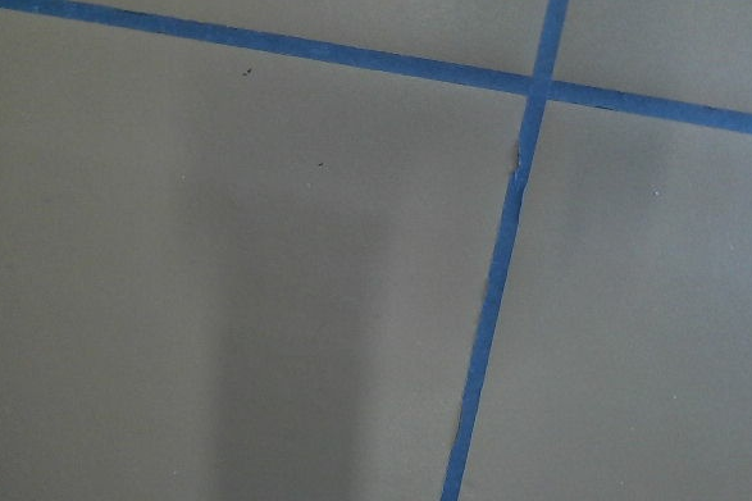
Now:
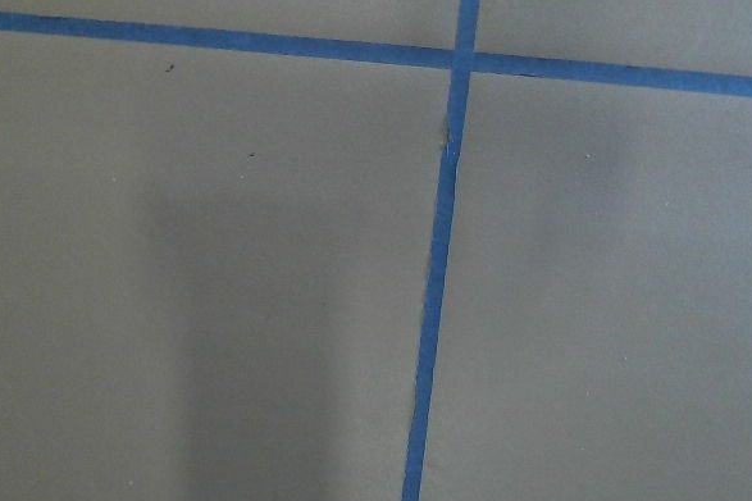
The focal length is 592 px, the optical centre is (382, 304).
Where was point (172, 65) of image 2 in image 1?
[249, 69]
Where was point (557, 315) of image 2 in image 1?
[610, 349]
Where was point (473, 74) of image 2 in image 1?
[548, 102]
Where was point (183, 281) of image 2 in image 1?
[242, 282]
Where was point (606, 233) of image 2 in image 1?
[667, 272]
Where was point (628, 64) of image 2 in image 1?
[706, 105]
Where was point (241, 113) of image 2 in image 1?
[313, 122]
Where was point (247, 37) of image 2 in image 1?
[327, 48]
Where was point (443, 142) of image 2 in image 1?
[512, 168]
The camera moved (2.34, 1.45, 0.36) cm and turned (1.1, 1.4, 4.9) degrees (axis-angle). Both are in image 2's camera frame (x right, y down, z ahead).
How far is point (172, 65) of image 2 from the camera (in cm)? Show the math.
Same point in image 1: (249, 69)
Lens distortion: small
Corrected for the turn = (249, 69) rotated by (-1.1, -1.4, -4.9) degrees = (216, 93)
Disparity in x = 216 − 172 = 44 px
Pixels from centre = 216 − 382 = -166 px
Depth = (focal length × move right − pixels from centre × move ahead) / disparity = (592 × 2.34 − (-166) × 0.36) / 44 = (1385.28 − (-59.76)) / 44 = 1445.04 / 44 = 32.8 cm
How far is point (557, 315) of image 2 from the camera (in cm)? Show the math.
Same point in image 1: (610, 349)
Lens distortion: small
Corrected for the turn = (610, 349) rotated by (-1.1, -1.4, -4.9) degrees = (597, 341)
Disparity in x = 597 − 557 = 40 px
Pixels from centre = 597 − 382 = 215 px
Depth = (focal length × move right − pixels from centre × move ahead) / disparity = (592 × 2.34 − 215 × 0.36) / 40 = (1385.28 − 77.4) / 40 = 1307.88 / 40 = 32.7 cm
